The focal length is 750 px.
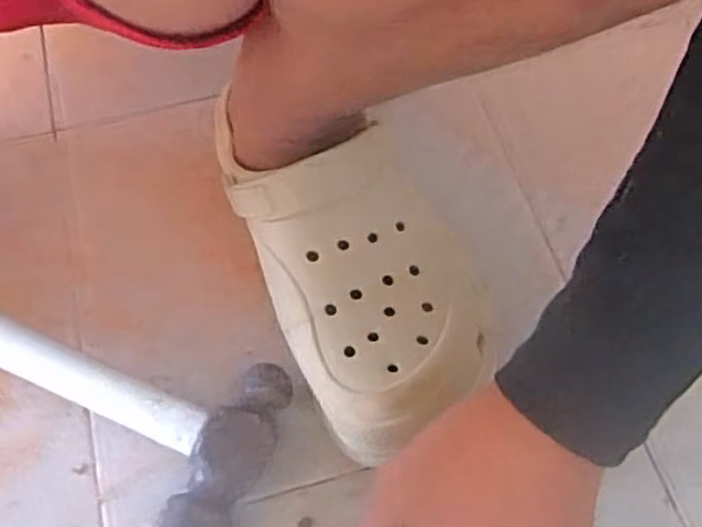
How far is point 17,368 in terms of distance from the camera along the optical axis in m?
0.388

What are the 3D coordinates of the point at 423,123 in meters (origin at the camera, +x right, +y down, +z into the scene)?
(0.050, -0.095, 0.522)

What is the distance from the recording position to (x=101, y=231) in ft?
1.625

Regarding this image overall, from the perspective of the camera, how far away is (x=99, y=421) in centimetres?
41.7

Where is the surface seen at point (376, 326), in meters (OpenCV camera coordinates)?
(0.014, 0.033, 0.384)

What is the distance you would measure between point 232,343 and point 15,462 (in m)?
0.133

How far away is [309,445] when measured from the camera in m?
0.393

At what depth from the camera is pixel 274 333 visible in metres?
0.429

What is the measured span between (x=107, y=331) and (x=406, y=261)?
0.604 ft

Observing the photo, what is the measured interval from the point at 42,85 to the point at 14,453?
281 mm

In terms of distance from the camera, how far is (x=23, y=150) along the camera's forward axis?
1.768 feet

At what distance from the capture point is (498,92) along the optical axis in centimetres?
51.9

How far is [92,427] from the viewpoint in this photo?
0.416 m

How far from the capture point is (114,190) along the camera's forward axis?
1.675 ft

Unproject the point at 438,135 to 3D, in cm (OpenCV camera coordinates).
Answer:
(6.0, -8.6, 52.0)

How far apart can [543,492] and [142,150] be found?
37.5 centimetres
